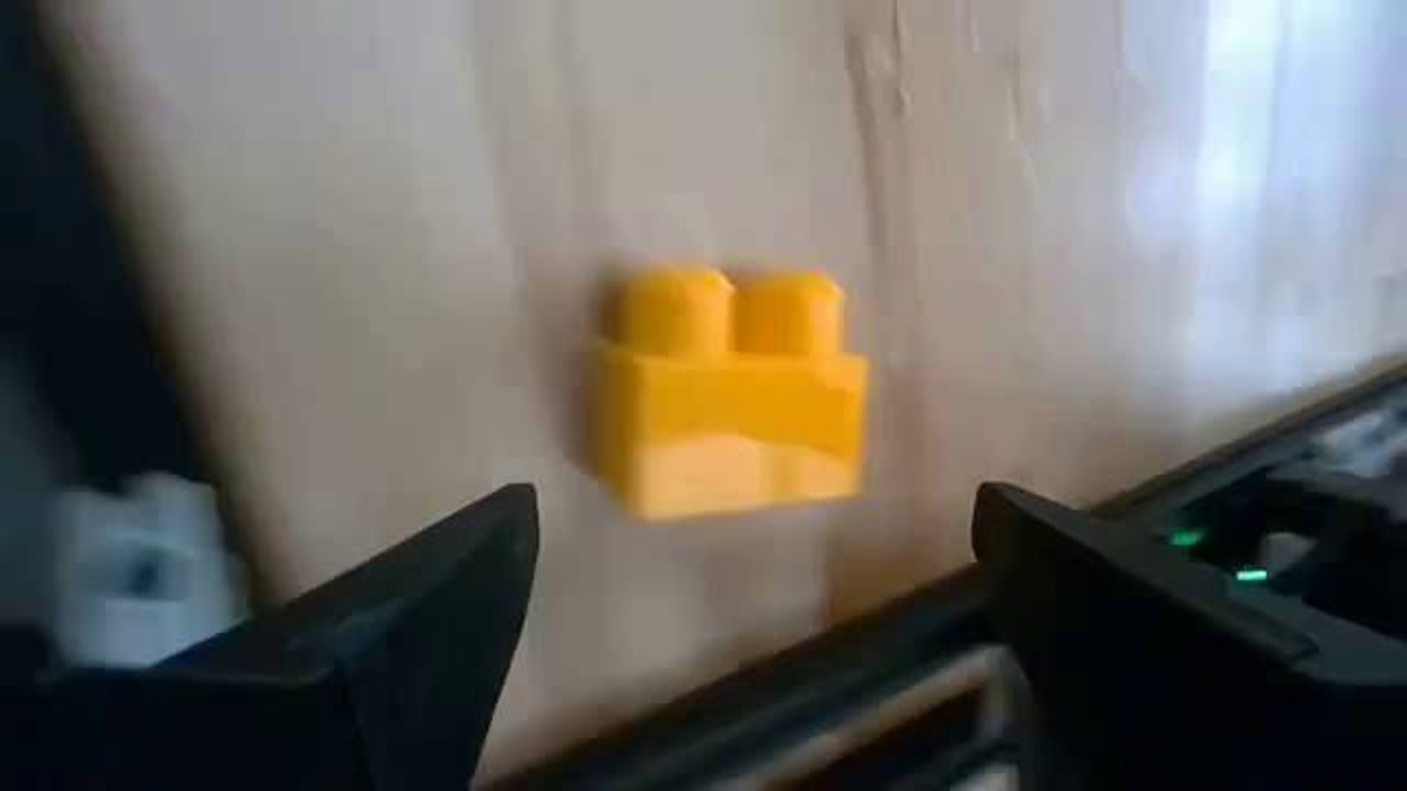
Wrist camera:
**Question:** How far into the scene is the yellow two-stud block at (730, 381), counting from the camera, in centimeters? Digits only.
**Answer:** 17.6

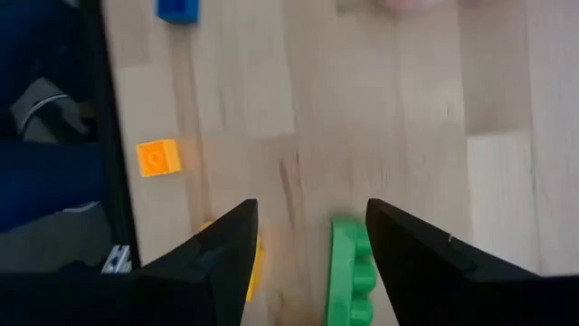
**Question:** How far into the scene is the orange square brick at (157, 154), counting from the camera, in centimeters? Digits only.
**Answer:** 28.0

